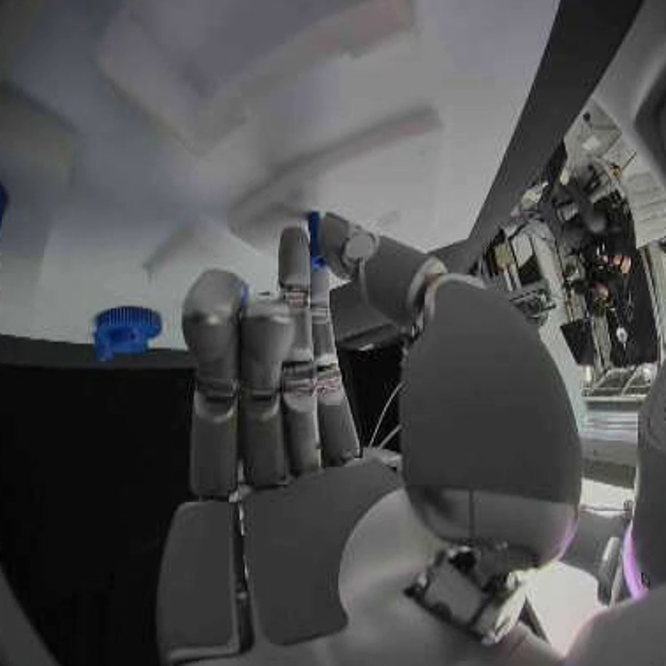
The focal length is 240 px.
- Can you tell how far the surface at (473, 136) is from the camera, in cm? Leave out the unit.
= 9.1
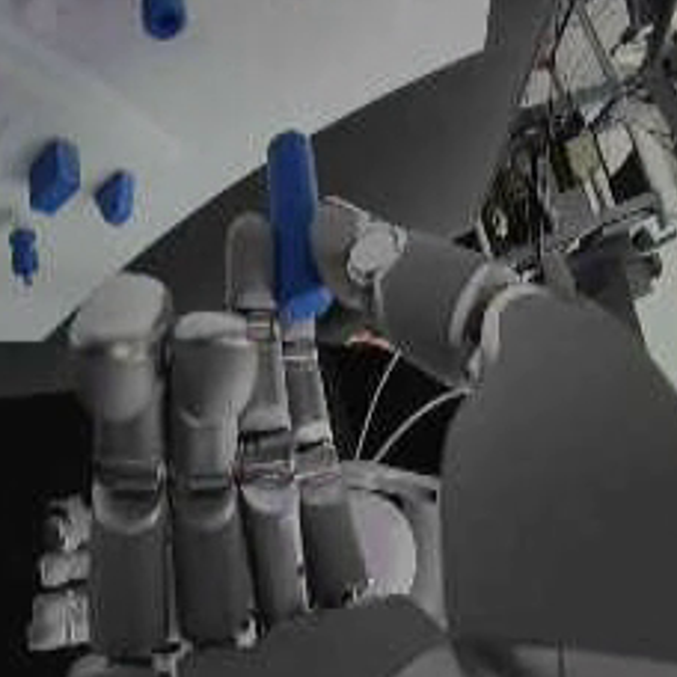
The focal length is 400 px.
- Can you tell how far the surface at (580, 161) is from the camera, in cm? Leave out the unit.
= 113.4
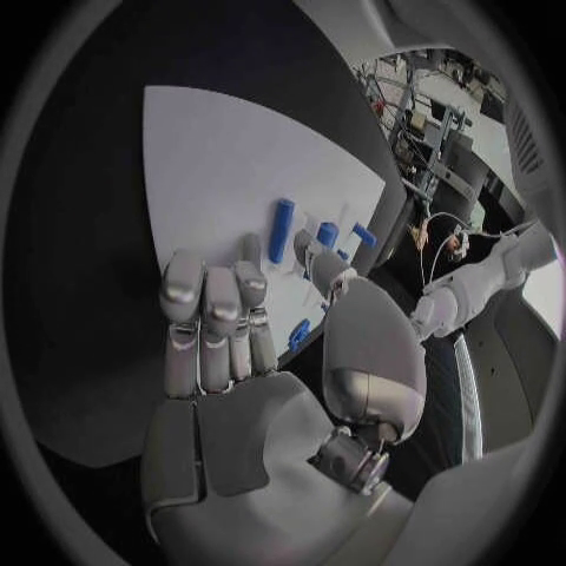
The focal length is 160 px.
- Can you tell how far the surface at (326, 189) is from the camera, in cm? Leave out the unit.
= 16.4
